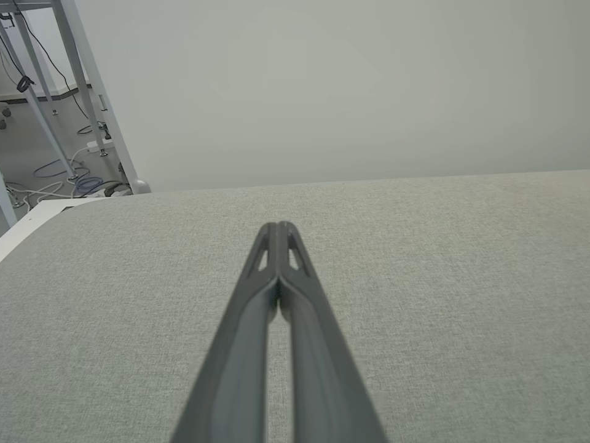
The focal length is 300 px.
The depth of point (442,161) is 69.5 cm.
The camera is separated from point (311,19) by 52.3 cm.
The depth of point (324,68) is 57.5 cm.
